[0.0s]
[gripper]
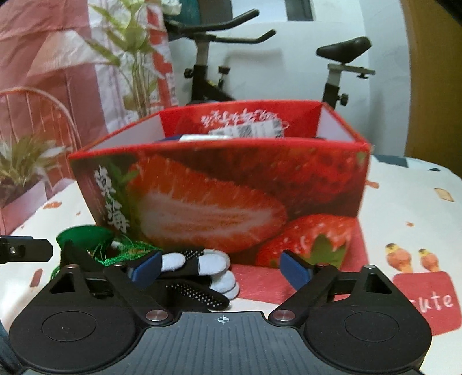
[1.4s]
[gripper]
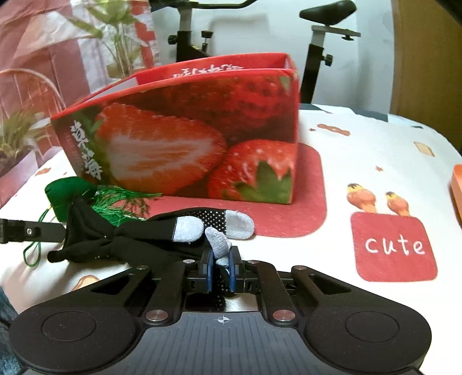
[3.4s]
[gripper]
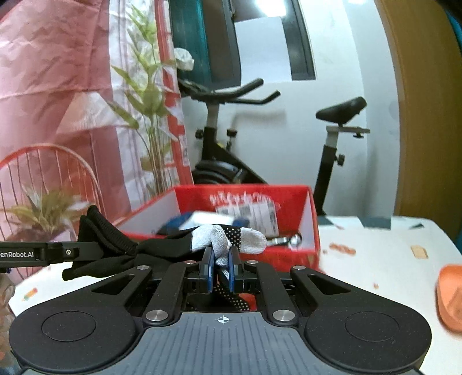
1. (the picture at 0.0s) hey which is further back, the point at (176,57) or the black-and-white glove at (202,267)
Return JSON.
{"result": "point at (176,57)"}
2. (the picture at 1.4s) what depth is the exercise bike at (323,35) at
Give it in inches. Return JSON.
{"result_in": 22.7}
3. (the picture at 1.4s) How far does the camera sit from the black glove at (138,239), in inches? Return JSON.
{"result_in": 6.6}
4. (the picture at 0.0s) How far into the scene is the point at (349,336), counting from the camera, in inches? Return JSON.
{"result_in": 1.8}
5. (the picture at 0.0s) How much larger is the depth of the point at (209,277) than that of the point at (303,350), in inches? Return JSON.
{"result_in": 5.6}
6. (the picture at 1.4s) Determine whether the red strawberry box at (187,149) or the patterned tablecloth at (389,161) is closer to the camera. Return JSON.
{"result": "red strawberry box"}
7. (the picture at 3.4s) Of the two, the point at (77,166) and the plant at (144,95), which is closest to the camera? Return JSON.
{"result": "point at (77,166)"}
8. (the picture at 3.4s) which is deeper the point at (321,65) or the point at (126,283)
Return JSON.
{"result": "point at (321,65)"}
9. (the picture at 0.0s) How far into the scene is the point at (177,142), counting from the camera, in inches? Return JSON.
{"result_in": 6.3}
